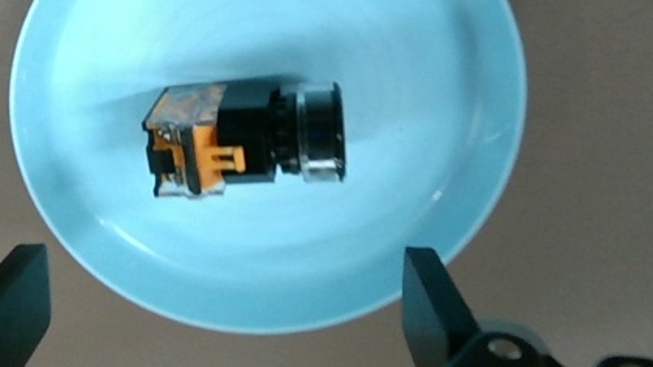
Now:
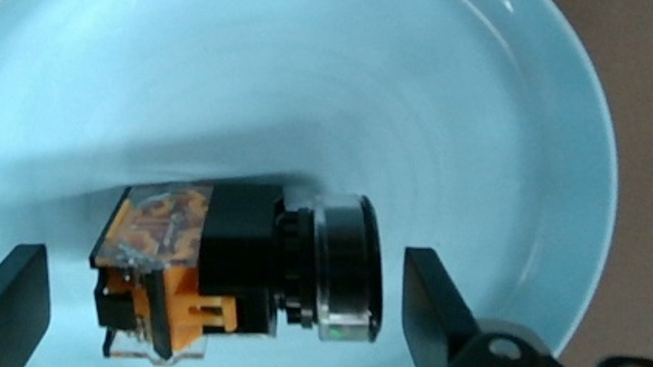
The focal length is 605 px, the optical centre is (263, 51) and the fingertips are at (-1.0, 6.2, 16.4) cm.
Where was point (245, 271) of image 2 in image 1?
[248, 129]
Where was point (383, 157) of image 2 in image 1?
[352, 60]
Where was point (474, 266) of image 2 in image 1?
[428, 143]
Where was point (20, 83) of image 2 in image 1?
[88, 14]
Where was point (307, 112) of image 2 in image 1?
[293, 27]
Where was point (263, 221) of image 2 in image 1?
[261, 98]
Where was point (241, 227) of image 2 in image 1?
[245, 102]
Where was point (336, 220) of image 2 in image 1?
[312, 98]
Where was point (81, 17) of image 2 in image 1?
out of view
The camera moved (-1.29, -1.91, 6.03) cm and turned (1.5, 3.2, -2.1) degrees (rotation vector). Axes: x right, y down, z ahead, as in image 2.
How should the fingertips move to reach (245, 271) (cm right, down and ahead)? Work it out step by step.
In image 1: (248, 129)
Lens distortion: small
Without the rotation = (248, 129) rotated by (-1.5, -3.2, 2.1) degrees = (211, 144)
Disparity in y = 144 - 271 = -127 px
Pixels from centre = 144 - 51 = 93 px
Depth = (focal length * move down - pixels from centre * move ahead) / disparity = (605 * (-1.91) - 93 * 6.03) / (-127) = (-1155.55 - 560.79) / (-127) = -1716.34 / (-127) = 13.5 cm
Right of the camera = (x - centre x) * depth / focal length = (245 - 263) * 13.5 / 605 = -0.4 cm
Down from the camera = (y - centre y) * depth / focal length = (271 - 51) * 13.5 / 605 = 4.9 cm
From the fingertips = (right, down, depth) - fingertips = (-0.4, 4.9, 13.5) - (-1.0, 6.2, 16.4) = (0.6, -1.3, -2.9) cm
Between the fingers? maybe
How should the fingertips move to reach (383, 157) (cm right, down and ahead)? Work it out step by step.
In image 1: (352, 60)
Lens distortion: small
Without the rotation = (352, 60) rotated by (-1.5, -3.2, 2.1) degrees = (317, 78)
Disparity in y = 78 - 157 = -79 px
Pixels from centre = 78 - 51 = 27 px
Depth = (focal length * move down - pixels from centre * move ahead) / disparity = (605 * (-1.91) - 27 * 6.03) / (-79) = (-1155.55 - 162.81) / (-79) = -1318.36 / (-79) = 16.7 cm
Right of the camera = (x - centre x) * depth / focal length = (383 - 263) * 16.7 / 605 = 3.3 cm
Down from the camera = (y - centre y) * depth / focal length = (157 - 51) * 16.7 / 605 = 2.9 cm
From the fingertips = (right, down, depth) - fingertips = (3.3, 2.9, 16.7) - (-1.0, 6.2, 16.4) = (4.3, -3.3, 0.3) cm
Between the fingers? no
